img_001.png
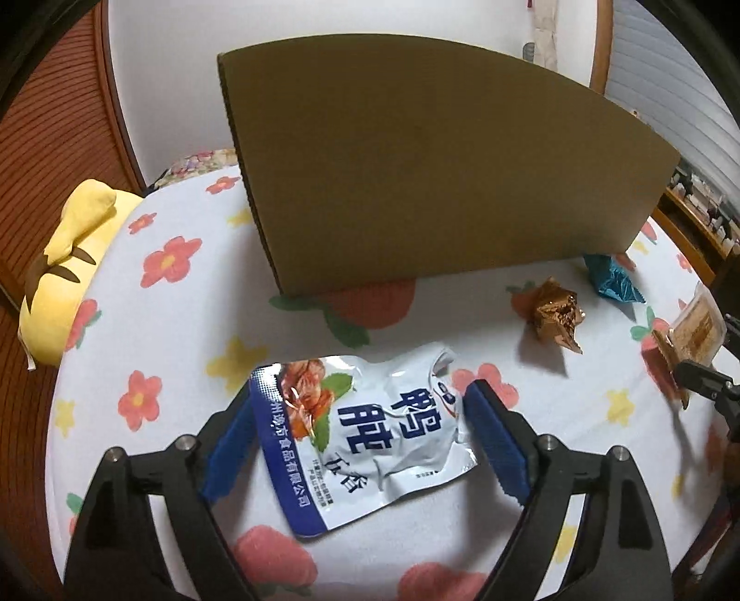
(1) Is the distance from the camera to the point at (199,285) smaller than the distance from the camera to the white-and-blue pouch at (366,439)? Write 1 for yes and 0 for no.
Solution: 0
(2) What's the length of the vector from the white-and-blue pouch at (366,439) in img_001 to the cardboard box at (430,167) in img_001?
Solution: Approx. 4.1 inches.
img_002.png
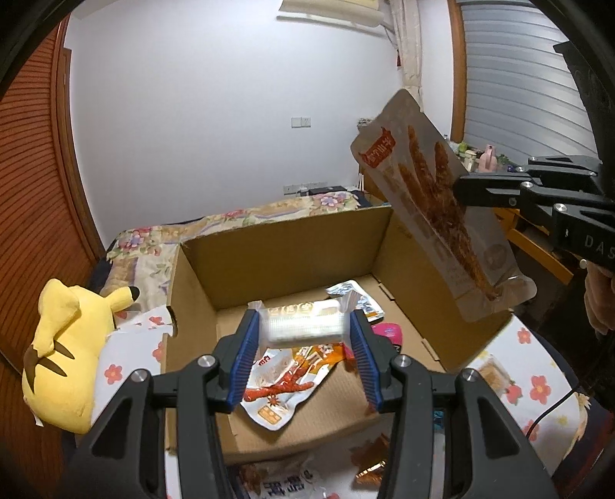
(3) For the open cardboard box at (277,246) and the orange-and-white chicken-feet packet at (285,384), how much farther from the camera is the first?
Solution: Approx. 3.3 inches.
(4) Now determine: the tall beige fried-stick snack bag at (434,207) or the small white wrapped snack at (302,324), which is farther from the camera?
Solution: The tall beige fried-stick snack bag.
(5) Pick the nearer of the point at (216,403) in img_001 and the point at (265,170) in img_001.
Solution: The point at (265,170) in img_001.
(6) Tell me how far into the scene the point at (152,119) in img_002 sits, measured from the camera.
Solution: Approx. 49.8 inches.
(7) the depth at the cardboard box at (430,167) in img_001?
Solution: Approx. 3.9 inches.
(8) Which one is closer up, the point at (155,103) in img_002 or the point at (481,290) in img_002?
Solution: The point at (481,290) in img_002.
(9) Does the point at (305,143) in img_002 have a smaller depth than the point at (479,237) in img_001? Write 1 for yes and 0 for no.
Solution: 0
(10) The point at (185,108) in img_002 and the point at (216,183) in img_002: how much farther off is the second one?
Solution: Approx. 17.0 inches.
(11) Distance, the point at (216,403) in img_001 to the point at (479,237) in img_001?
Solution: Approx. 6.0 inches.
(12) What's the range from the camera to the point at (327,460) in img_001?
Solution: Approx. 3.5 inches.
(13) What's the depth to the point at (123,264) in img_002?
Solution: Approx. 31.5 inches.
